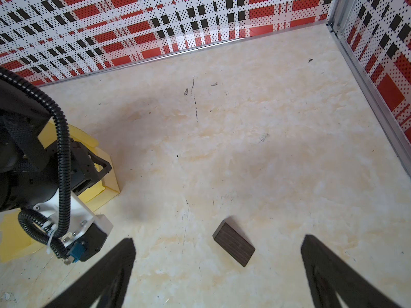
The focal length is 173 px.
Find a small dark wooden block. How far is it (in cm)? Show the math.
Pixel: (234, 244)
Edges: (216, 228), (249, 258)
Apparent size = √((249 - 216)² + (258 - 228)²) = 45 px
Real size ≈ 6.4 cm
Depth = focal length · real size / apparent size = 173 · 6.4 / 45 = 24.6 cm
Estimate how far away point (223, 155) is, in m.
0.34
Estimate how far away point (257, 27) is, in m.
0.51
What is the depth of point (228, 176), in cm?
32.3
